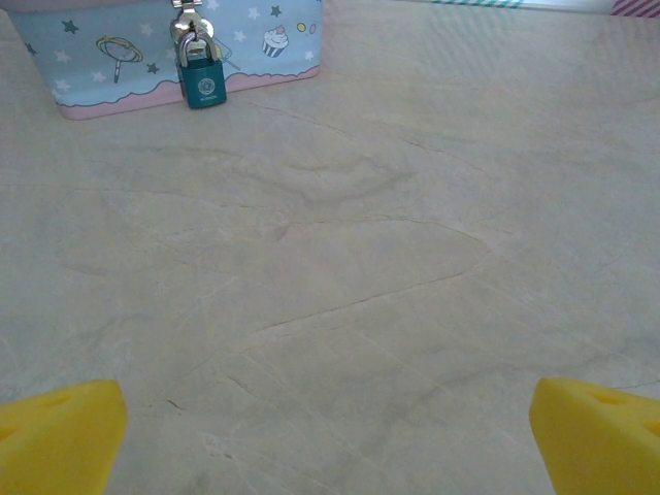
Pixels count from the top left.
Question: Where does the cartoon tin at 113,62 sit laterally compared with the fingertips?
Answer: Left: 118 millimetres

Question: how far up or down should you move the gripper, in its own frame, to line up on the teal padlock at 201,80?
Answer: Up: 57 millimetres

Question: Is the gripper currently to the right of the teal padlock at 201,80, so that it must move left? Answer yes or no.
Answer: Yes

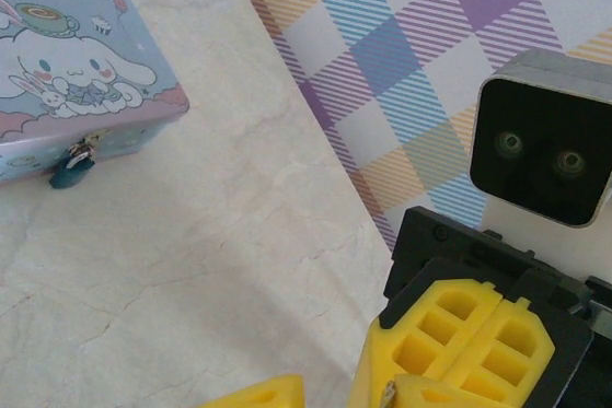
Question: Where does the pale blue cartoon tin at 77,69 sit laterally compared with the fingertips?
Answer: Left: 179 millimetres

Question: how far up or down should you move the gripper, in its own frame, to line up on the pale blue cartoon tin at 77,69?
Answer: Up: 47 millimetres

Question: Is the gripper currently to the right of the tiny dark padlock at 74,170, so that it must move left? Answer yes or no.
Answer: Yes

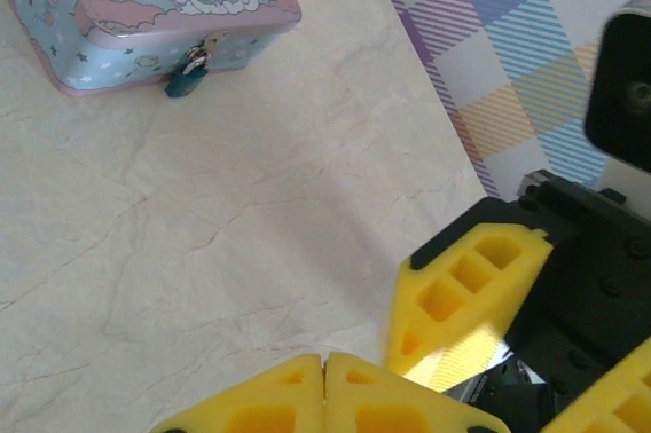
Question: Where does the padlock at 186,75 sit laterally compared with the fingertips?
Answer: Left: 96 millimetres

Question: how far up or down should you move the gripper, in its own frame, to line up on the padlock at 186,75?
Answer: Up: 19 millimetres

